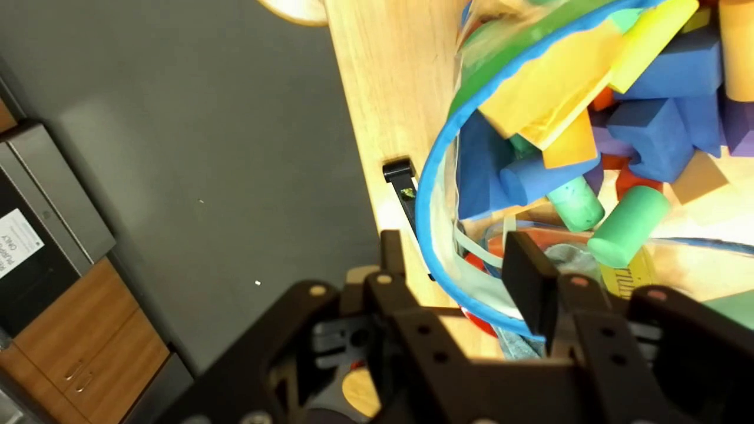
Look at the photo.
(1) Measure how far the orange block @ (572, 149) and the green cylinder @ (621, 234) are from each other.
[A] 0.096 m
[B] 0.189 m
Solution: A
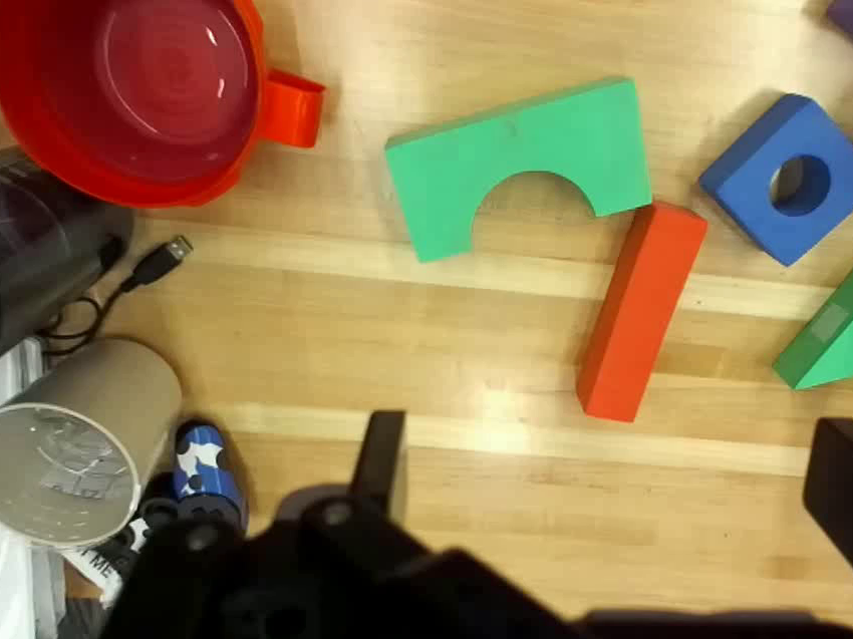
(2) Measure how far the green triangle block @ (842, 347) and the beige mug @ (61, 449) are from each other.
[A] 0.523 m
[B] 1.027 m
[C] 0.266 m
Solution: A
